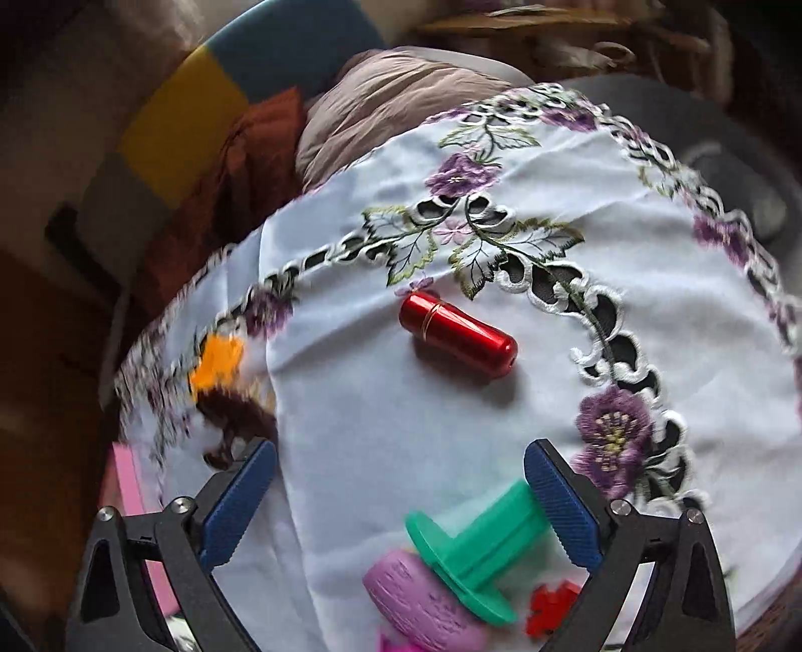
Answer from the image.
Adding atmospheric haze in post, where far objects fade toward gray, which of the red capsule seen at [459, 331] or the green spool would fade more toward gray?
the red capsule
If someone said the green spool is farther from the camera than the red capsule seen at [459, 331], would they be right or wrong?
wrong
